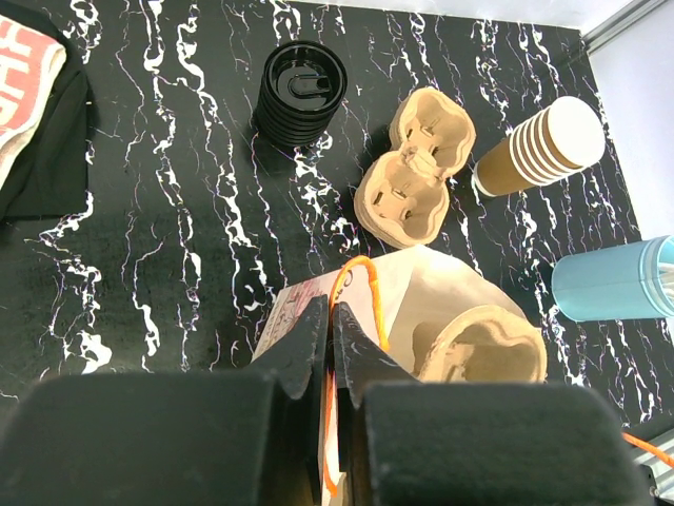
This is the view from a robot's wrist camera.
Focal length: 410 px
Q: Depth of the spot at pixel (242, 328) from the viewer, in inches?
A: 18.0 inches.
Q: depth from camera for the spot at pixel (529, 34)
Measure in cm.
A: 72.2 centimeters.
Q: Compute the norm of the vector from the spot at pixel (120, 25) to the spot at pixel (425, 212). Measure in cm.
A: 41.9 centimeters.
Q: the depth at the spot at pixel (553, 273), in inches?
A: 25.2 inches.
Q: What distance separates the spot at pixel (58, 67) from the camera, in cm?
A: 40.7 centimeters.
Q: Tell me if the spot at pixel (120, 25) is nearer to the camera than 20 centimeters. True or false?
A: False.
